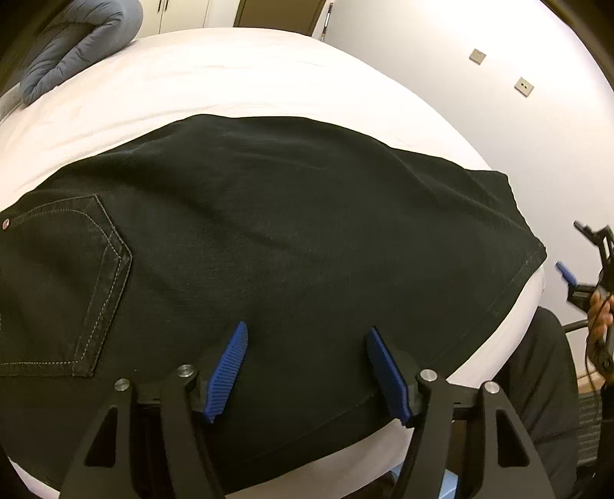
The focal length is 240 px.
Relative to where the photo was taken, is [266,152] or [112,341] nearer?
[112,341]

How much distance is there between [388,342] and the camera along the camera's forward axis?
0.095m

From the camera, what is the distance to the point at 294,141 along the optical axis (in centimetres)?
16.1

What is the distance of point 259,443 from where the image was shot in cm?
8.1

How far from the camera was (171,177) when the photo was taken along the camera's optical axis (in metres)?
0.118

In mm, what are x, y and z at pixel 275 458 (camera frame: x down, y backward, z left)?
(88, -80, 14)

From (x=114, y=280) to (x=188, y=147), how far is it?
9.6 centimetres

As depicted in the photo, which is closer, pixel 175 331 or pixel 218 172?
pixel 175 331

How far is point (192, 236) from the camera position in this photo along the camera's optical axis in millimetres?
114

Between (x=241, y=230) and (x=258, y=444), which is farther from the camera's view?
(x=241, y=230)

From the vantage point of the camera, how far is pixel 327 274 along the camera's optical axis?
12.7cm

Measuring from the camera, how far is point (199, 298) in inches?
4.03

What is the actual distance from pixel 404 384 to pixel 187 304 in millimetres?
96

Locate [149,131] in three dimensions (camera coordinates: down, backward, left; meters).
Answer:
(-0.120, -0.154, 0.141)

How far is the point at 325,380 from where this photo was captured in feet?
0.335

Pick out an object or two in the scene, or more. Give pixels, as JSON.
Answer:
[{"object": "white wall", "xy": [461, 46]}, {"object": "blue-grey duvet", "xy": [77, 42]}, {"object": "white bed", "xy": [230, 77]}]

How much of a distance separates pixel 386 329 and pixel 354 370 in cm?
3.0

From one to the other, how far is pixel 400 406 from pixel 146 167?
0.175m
